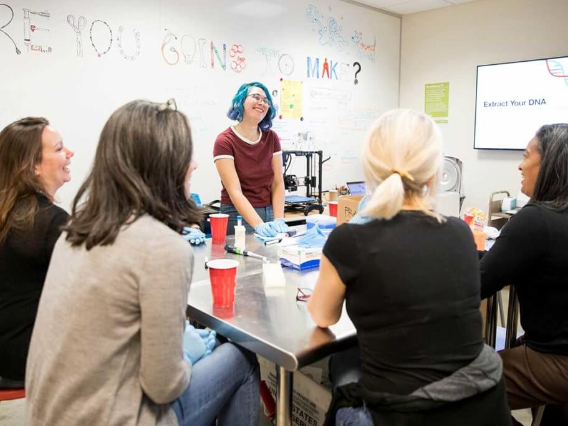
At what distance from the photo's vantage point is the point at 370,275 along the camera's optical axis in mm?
1067

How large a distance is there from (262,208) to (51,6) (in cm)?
177

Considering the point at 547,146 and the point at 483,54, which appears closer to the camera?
the point at 547,146

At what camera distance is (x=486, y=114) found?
184 inches

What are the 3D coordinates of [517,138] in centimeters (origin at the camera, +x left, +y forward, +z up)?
(-217, 447, 70)

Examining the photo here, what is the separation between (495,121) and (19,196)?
4.36 metres

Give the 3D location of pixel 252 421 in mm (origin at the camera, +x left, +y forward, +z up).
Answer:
(93, 1418, -623)

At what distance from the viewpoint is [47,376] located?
3.27 feet

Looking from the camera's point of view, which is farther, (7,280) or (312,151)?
(312,151)

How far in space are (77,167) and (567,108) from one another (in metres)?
3.96

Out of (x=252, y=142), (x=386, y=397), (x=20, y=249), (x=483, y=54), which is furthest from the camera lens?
(x=483, y=54)

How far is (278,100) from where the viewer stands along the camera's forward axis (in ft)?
13.7

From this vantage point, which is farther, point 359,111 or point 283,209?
point 359,111

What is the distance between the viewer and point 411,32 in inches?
207

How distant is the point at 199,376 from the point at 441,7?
4866 millimetres

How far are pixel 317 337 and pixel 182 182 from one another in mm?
510

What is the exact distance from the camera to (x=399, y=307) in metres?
1.05

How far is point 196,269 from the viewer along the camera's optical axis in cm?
176

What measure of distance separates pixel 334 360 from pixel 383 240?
47 centimetres

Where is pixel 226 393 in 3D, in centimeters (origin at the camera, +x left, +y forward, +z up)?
(16, 131, -50)

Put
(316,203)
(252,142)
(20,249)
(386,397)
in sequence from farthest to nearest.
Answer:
1. (316,203)
2. (252,142)
3. (20,249)
4. (386,397)

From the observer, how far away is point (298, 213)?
385 cm

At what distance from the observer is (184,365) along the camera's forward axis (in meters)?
1.07
